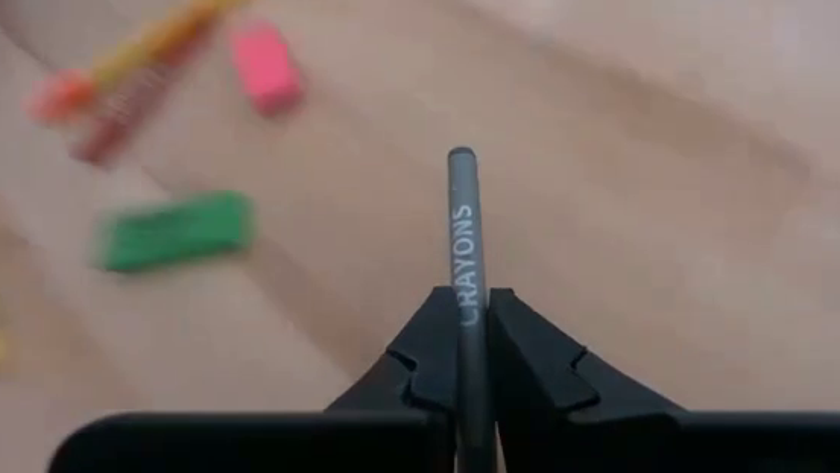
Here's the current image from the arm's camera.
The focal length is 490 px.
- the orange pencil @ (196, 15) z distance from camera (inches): 9
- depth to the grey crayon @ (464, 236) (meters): 0.11
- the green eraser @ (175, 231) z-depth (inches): 6
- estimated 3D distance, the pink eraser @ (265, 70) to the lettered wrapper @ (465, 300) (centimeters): 14
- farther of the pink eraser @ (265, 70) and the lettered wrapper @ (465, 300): pink eraser
